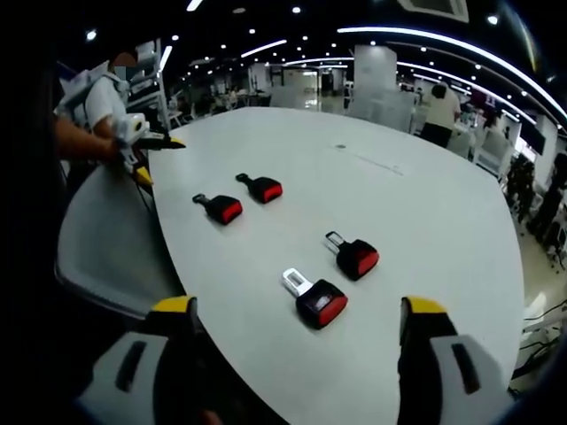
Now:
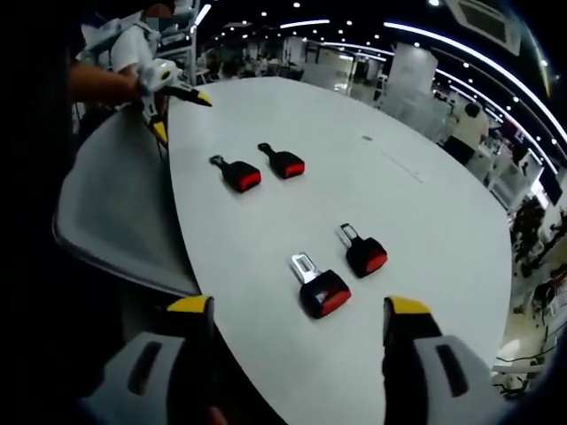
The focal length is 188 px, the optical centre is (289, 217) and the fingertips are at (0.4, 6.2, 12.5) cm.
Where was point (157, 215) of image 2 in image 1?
[151, 258]
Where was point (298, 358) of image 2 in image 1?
[305, 370]
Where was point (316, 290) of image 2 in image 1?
[311, 302]
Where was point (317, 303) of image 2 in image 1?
[315, 313]
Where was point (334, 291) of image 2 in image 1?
[330, 299]
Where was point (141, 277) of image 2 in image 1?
[141, 313]
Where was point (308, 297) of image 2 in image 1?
[305, 310]
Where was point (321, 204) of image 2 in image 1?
[303, 219]
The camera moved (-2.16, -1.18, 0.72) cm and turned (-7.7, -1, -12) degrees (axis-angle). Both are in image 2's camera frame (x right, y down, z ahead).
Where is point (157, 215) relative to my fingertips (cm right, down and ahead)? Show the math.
Same point in image 1: (151, 258)
Lens distortion: too large to triangulate
Estimated depth ≈ 25.0 cm
Right of the camera ≈ -21.4 cm
Down from the camera ≈ -0.3 cm
Offset = (right, down, depth) - fingertips = (-21.4, -0.3, 25.0) - (0.4, 6.2, 12.5) = (-21.8, -6.5, 12.5) cm
If I closed now, would that point be between the fingertips? no
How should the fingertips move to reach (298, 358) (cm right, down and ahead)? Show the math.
Same point in image 1: (305, 370)
Lens distortion: too large to triangulate
Estimated depth ≈ 16.7 cm
Right of the camera ≈ 1.0 cm
Down from the camera ≈ 15.8 cm
Offset = (right, down, depth) - fingertips = (1.0, 15.8, 16.7) - (0.4, 6.2, 12.5) = (0.6, 9.6, 4.2) cm
If I closed now, would that point be between the fingertips? no
